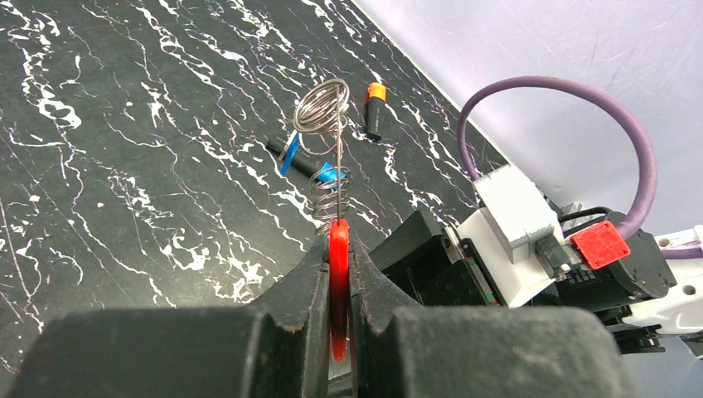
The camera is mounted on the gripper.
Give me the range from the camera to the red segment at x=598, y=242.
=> Looks like 17.2 centimeters.
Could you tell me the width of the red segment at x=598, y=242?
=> Just about 2.0 centimeters.
